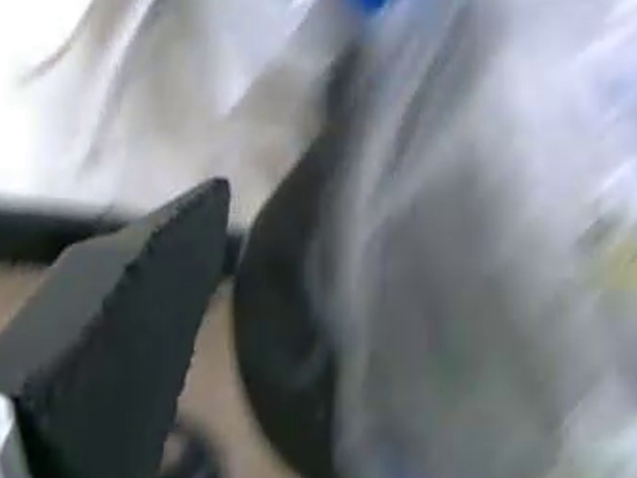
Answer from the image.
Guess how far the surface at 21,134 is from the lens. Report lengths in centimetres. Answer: approx. 47.1 centimetres
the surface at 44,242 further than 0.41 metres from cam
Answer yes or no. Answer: yes
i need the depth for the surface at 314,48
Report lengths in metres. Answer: approx. 0.476 metres
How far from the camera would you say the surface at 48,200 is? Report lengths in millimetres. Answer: approx. 514 millimetres
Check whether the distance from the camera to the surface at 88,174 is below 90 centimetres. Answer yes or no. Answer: yes
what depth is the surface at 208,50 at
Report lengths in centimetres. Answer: approx. 47.3 centimetres
